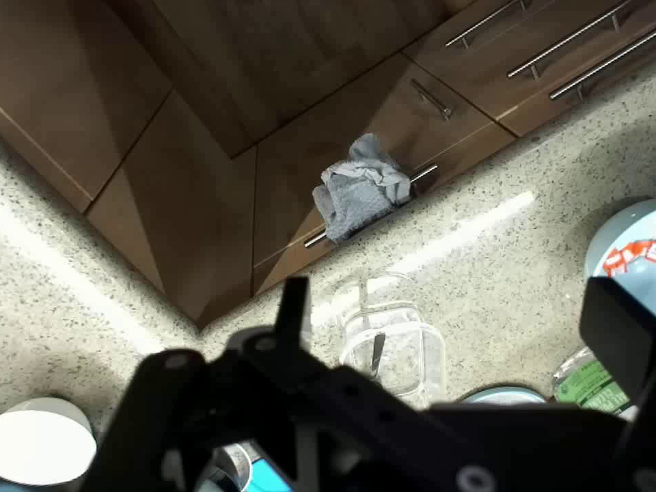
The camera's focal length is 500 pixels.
Please report the distance between the lens and point (321, 316). Tell me briefly. I'd estimate 25.2 inches.
Find how much deeper point (114, 219) is than point (633, 347) in this image. Tell me briefly. Just about 20.8 inches.
How far do you reckon point (96, 352) is from point (67, 257)? Tell me briefly. My estimate is 5.3 inches.
How far back from the lens is point (342, 246)? Tell me briefly. 24.6 inches or so.
What's the front-to-back distance from point (96, 352) to point (343, 51), relative to the camera? Tell me briefly. Just about 26.3 inches.
How far is point (633, 347) away from point (343, 51)? Tell me briefly. Close to 50.3 inches.
Range to point (67, 257)? Tell me briefly. Close to 21.8 inches.
